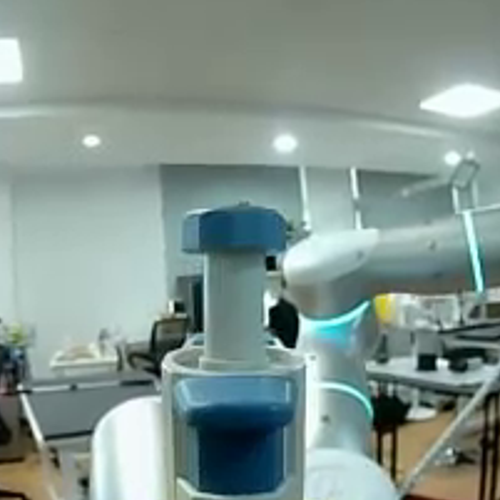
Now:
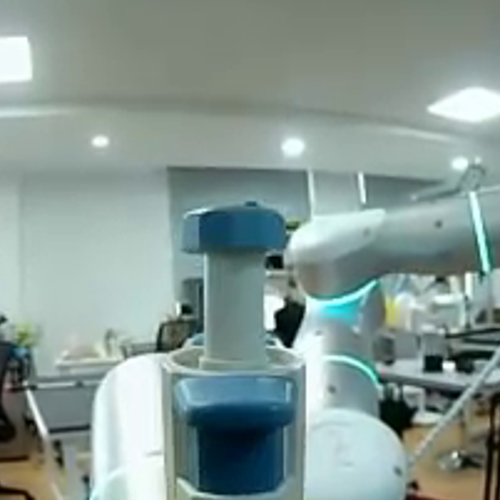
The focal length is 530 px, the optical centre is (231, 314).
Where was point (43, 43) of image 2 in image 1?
[33, 44]
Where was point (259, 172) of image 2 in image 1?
[251, 168]
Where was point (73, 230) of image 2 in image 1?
[65, 229]
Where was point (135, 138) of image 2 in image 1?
[127, 136]
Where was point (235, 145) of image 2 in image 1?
[227, 142]
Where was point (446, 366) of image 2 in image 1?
[440, 364]
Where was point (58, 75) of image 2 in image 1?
[49, 76]
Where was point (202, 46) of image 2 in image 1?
[193, 45]
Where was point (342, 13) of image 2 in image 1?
[333, 11]
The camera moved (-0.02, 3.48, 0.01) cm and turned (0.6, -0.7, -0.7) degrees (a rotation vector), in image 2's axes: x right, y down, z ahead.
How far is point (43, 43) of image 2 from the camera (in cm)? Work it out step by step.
In image 1: (33, 44)
Lens distortion: too large to triangulate
Depth: about 261.7 cm
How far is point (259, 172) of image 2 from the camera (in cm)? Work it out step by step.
In image 1: (251, 168)
Lens distortion: small
With the camera's turn undone = (251, 168) rotated by (-0.6, 0.7, 0.7) degrees = (259, 174)
Disparity in y = 174 - 172 = 2 px, too small to triangulate
Depth: about 583.2 cm
